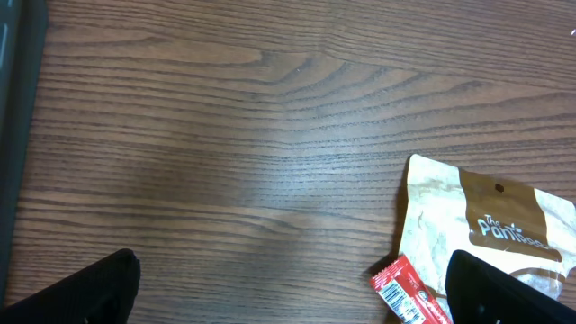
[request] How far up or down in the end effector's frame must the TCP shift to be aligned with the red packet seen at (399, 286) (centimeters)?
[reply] Go 10.2 centimeters down.
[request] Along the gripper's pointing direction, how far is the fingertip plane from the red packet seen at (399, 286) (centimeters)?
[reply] 8.0 centimeters ahead.
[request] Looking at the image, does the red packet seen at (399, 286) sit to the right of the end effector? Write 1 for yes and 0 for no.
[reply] 1
